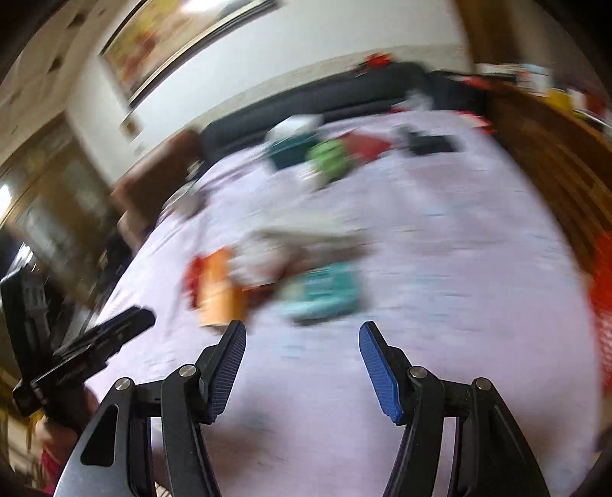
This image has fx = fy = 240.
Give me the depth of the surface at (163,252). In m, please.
0.483 meters
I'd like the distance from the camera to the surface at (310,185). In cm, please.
40.2 centimeters
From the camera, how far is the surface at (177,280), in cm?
37.7 centimeters
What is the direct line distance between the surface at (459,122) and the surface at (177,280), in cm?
73.7 centimeters
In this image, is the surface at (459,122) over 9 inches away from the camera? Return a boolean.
true
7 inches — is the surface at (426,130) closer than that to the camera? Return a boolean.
false
